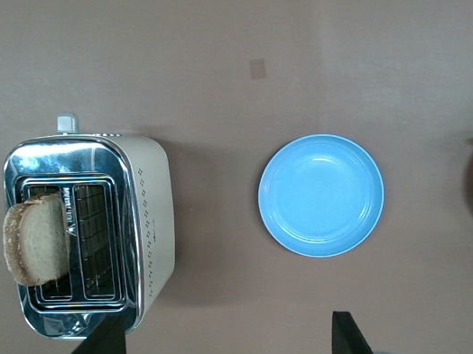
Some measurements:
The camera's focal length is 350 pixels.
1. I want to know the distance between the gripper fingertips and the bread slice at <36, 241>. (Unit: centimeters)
~31.6cm.
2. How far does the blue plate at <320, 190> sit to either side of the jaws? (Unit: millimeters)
120mm right.
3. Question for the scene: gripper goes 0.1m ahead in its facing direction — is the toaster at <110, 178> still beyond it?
Yep.
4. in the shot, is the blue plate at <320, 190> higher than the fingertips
Yep.
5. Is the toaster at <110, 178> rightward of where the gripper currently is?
Nope.
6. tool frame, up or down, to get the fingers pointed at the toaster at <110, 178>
Up.
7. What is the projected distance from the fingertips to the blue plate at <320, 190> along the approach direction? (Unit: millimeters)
~409mm.
